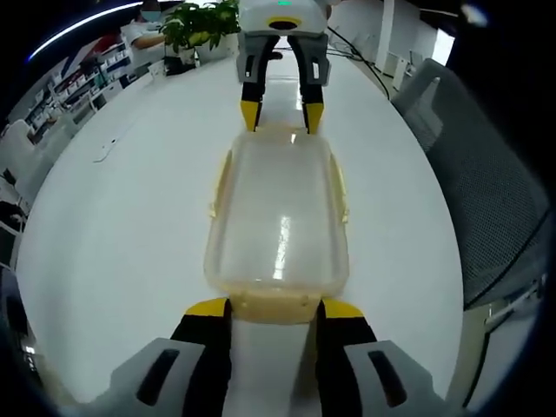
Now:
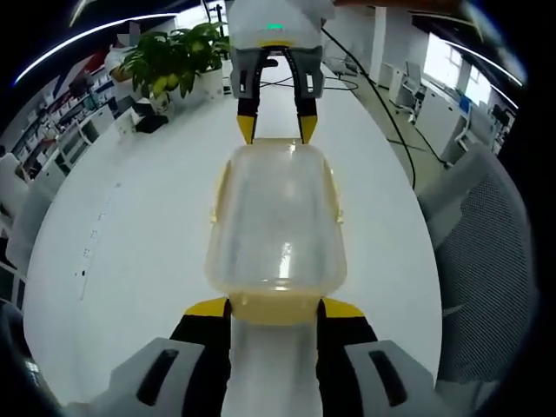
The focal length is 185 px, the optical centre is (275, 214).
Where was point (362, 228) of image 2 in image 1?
[345, 99]
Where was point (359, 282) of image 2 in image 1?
[344, 115]
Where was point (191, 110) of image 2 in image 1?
[215, 63]
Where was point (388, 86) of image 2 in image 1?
[392, 74]
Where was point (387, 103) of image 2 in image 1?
[390, 91]
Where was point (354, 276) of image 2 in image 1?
[340, 112]
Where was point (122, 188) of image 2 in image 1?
[160, 96]
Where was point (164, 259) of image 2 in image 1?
[200, 108]
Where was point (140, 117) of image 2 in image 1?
[168, 68]
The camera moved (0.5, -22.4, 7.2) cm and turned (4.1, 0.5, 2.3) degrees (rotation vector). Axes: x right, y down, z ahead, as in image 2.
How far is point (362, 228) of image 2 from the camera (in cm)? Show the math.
Match in image 1: (345, 99)
Lens distortion: too large to triangulate
Estimated depth ≈ 22.7 cm
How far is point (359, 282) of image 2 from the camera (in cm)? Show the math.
Match in image 1: (344, 115)
Lens distortion: too large to triangulate
Estimated depth ≈ 18.8 cm
